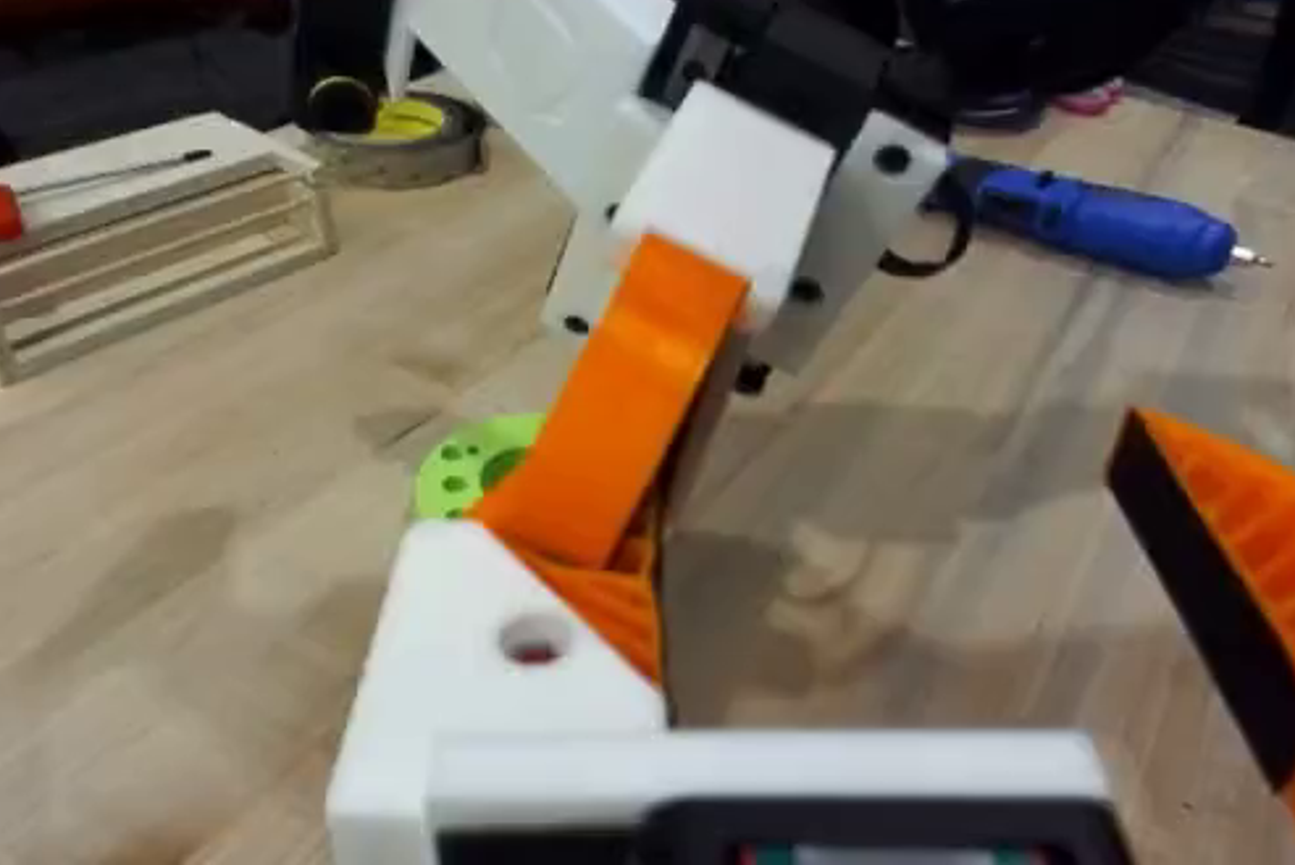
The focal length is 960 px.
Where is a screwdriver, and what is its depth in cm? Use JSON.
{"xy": [1141, 232], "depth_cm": 58.2}
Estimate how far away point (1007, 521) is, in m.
0.418
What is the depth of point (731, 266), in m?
0.156
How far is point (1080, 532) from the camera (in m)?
0.415
